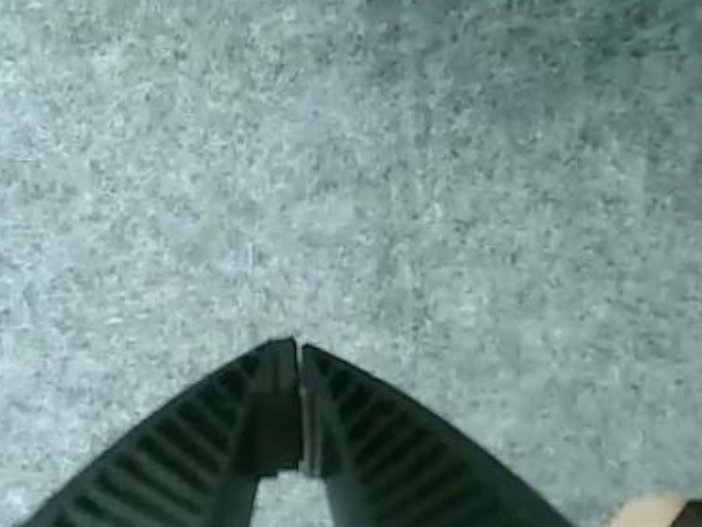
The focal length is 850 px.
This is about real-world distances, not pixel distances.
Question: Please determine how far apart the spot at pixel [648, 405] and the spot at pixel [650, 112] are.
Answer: Around 6.5 centimeters.

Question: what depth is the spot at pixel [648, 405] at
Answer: Roughly 19.1 centimeters.

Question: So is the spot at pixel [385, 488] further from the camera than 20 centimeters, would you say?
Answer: No

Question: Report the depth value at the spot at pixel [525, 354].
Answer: 19.1 centimeters.

